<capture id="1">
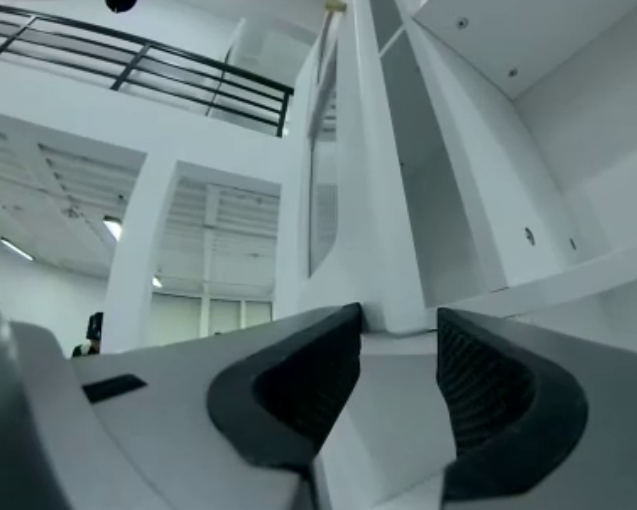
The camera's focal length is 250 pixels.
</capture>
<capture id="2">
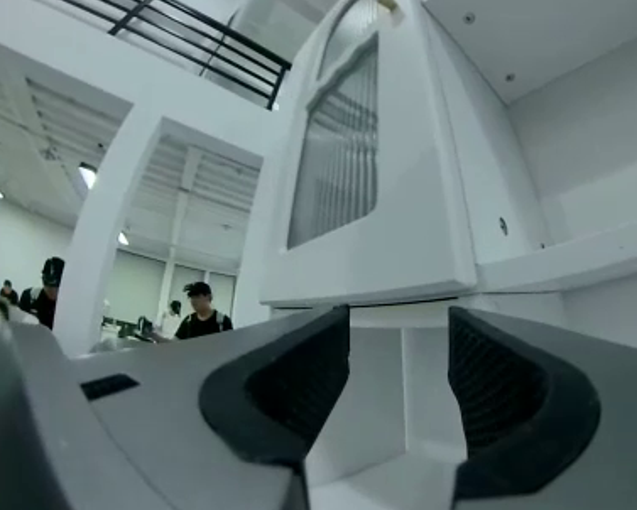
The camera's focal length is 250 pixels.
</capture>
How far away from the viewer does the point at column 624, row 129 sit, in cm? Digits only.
14.0
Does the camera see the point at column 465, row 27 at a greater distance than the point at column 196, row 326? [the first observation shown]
nope
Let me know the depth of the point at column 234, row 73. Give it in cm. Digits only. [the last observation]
202.6
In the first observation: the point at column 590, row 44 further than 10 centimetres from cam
yep
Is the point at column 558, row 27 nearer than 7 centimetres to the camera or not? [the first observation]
nope
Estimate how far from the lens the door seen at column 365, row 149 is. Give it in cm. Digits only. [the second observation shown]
21.1
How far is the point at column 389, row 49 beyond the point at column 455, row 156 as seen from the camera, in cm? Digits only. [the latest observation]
5.9
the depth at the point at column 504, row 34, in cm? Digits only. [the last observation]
18.4
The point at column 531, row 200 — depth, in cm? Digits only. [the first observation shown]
16.8
